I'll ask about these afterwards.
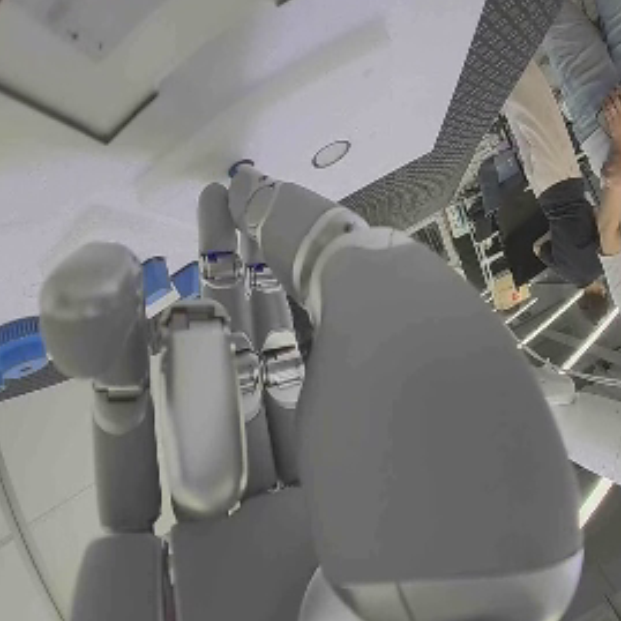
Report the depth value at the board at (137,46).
48 millimeters
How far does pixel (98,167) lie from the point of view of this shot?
90 millimeters
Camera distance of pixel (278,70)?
91 millimeters
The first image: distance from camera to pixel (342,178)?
206 millimeters
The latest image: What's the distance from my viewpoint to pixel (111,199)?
110 millimeters
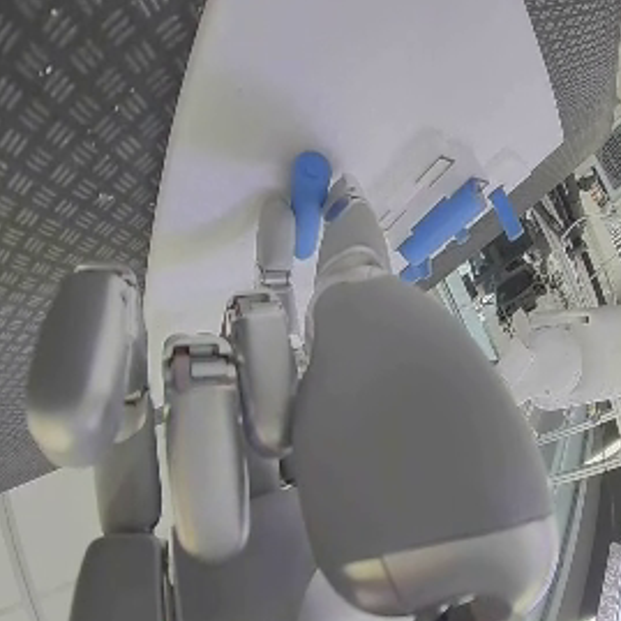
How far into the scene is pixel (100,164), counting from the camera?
76 millimeters
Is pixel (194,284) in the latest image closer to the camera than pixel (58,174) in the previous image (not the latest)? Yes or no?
no
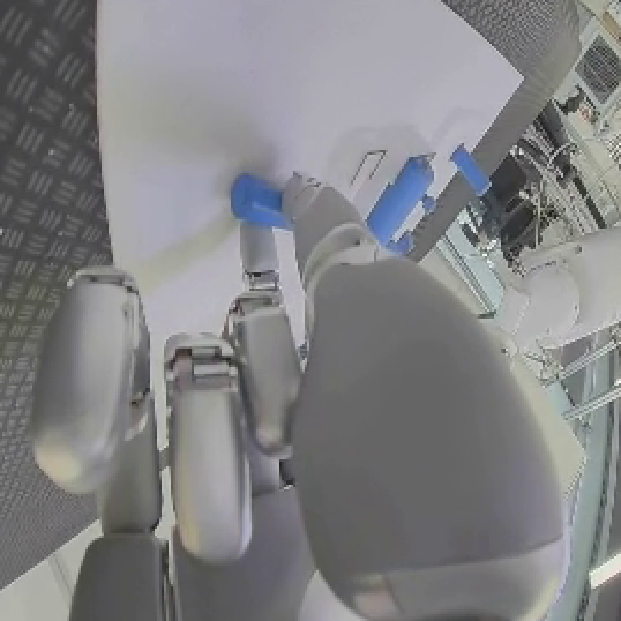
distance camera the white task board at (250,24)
73 millimeters
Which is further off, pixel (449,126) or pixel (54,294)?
pixel (449,126)
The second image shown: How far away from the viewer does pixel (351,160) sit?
127 millimeters
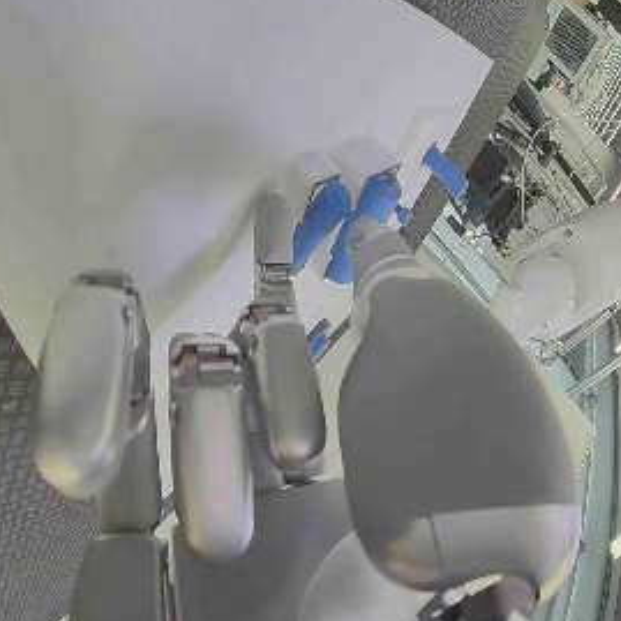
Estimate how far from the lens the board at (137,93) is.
61 millimeters
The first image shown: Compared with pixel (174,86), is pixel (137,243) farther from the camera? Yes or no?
yes
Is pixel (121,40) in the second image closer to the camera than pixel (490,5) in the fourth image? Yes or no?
yes
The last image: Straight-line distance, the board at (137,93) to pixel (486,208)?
1812 millimeters
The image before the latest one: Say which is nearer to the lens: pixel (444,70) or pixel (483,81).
pixel (444,70)
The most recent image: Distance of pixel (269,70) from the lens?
85 millimeters
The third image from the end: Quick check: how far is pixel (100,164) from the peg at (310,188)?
72 millimeters
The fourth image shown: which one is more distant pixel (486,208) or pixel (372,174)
pixel (486,208)
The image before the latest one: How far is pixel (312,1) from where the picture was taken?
78 millimeters
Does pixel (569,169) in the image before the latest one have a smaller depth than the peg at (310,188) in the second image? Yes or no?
no
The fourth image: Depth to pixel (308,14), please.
80 millimeters
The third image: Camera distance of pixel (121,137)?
74 millimeters
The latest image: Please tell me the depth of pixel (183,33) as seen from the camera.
59 millimeters
